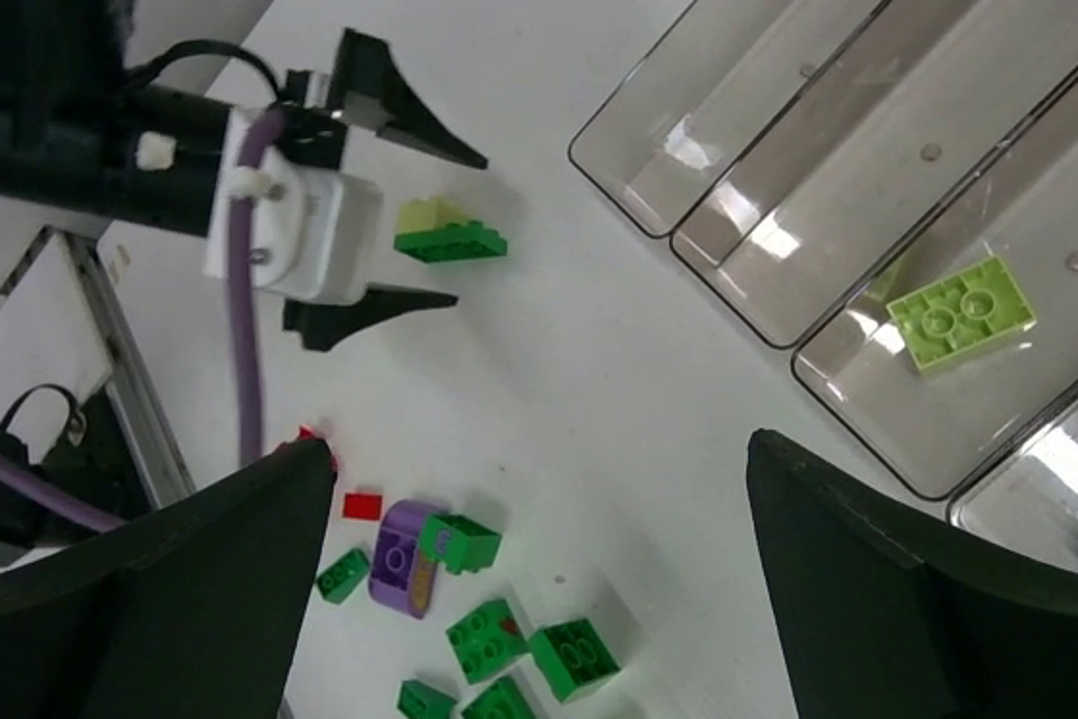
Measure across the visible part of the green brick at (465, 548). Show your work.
Real size ≈ 4.1 cm
Edge pixels: (425, 528), (492, 562)
Size in the image = √((492 − 425)² + (562 − 528)²) = 75 px
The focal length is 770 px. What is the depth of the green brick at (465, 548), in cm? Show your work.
Depth = focal length × real size / size in the image = 770 × 4.1 / 75 = 42.1 cm
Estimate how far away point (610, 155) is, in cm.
43.8
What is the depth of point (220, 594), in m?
0.10
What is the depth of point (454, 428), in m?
0.46
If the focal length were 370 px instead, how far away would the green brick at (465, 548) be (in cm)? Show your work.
Depth = focal length × real size / size in the image = 370 × 4.1 / 75 = 20.2 cm
